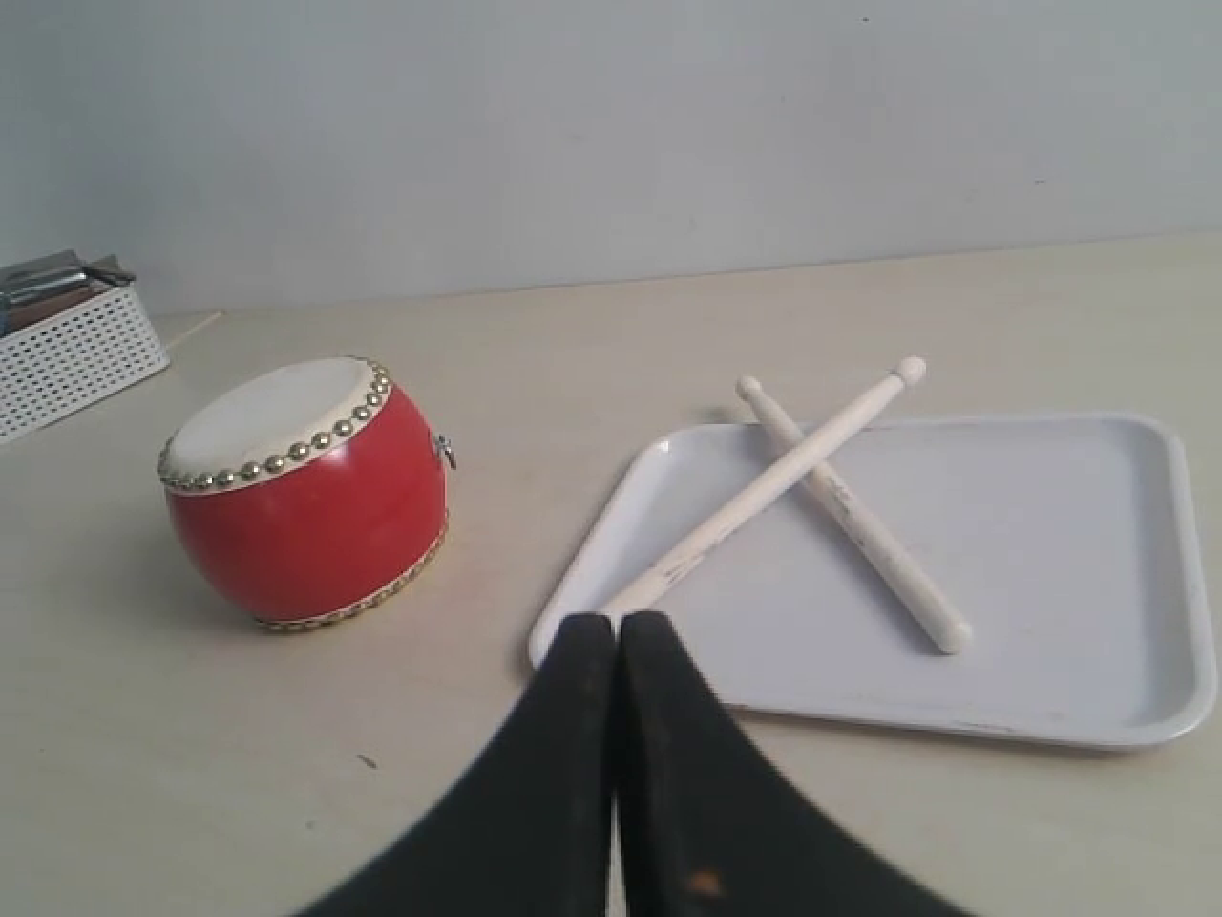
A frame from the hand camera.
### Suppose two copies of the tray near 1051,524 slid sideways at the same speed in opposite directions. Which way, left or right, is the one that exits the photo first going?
Right

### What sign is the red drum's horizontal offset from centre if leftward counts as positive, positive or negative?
Positive

